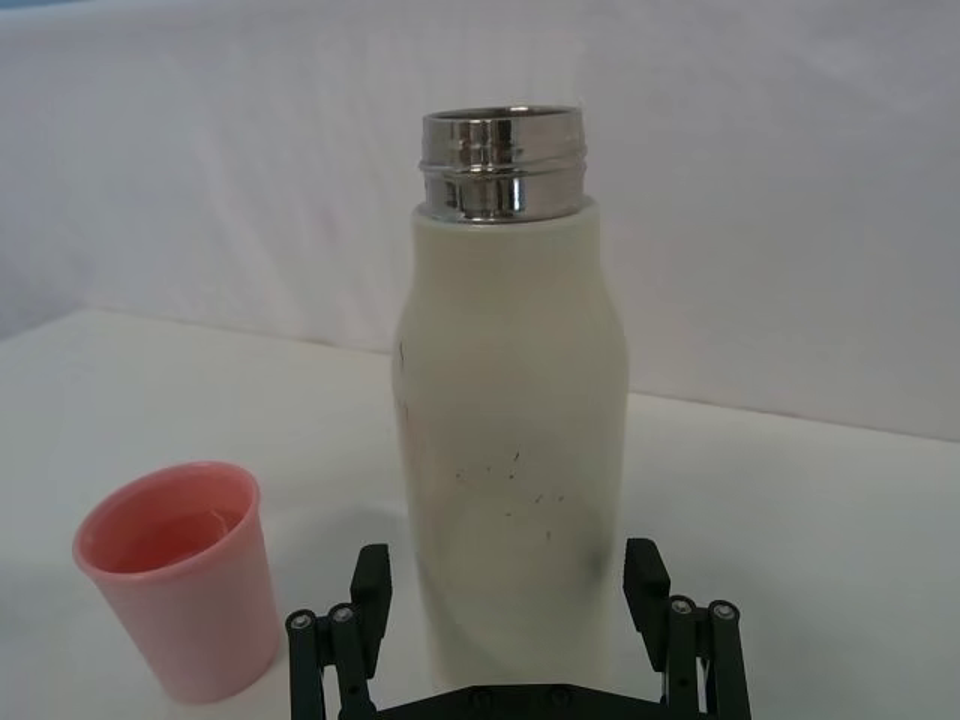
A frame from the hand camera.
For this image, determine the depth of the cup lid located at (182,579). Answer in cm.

21.1 cm

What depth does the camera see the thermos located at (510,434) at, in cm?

14.4 cm

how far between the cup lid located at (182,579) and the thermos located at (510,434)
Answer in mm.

146 mm

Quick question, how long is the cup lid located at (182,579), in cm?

10.2 cm

